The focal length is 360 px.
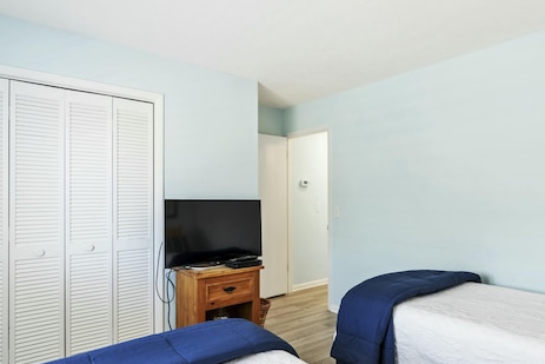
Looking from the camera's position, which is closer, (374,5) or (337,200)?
(374,5)

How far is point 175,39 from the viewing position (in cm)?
278

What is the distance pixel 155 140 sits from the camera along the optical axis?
3.04 meters

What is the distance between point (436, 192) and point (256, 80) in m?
2.00

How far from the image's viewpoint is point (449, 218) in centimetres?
297

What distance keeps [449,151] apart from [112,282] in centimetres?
293

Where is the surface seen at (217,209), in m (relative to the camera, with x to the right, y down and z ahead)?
(-0.46, 0.23, 3.03)

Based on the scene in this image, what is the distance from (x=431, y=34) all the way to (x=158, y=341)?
2.60 m

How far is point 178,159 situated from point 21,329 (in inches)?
63.7

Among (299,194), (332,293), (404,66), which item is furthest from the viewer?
(299,194)

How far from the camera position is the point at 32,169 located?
2.54 meters

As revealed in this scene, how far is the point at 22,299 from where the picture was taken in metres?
2.45

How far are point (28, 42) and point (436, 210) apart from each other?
10.8ft

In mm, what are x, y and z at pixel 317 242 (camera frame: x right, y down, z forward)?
(648, 867, 5074)

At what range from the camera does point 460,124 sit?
2941mm

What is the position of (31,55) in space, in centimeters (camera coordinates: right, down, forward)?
(-160, -83, 258)

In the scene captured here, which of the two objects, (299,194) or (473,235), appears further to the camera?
(299,194)

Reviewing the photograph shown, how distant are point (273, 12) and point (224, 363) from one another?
6.66ft

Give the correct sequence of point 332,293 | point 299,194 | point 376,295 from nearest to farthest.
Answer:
point 376,295
point 332,293
point 299,194

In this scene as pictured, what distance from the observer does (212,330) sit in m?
1.56

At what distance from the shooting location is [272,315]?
12.5ft

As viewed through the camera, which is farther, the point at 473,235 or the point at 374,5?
the point at 473,235

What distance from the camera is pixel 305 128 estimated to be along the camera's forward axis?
440 cm
